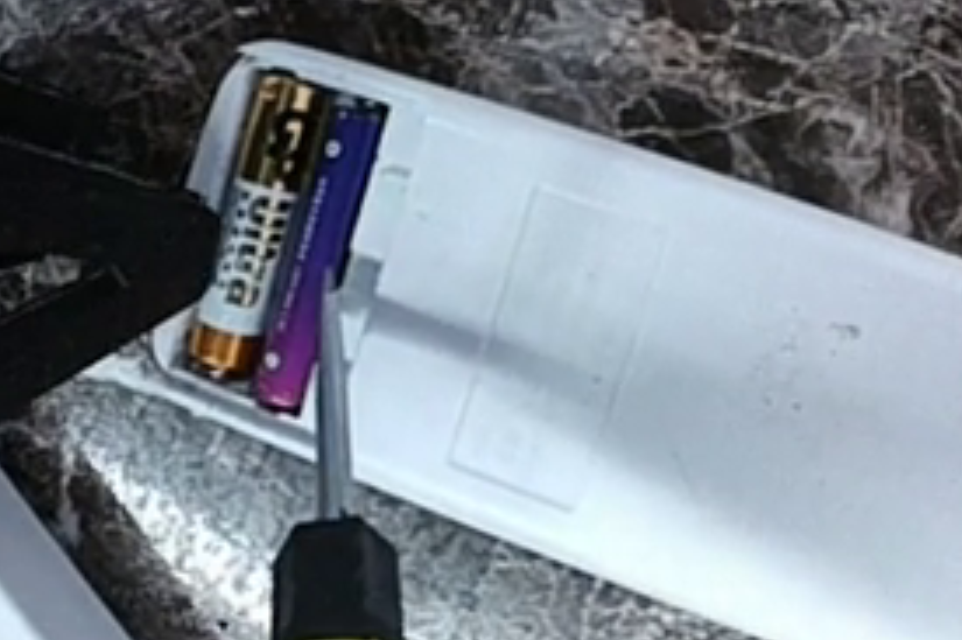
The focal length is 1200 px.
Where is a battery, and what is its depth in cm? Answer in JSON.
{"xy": [281, 141], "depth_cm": 16.4}
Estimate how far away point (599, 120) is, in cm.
16.2
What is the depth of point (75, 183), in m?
0.140
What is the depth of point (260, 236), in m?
0.166
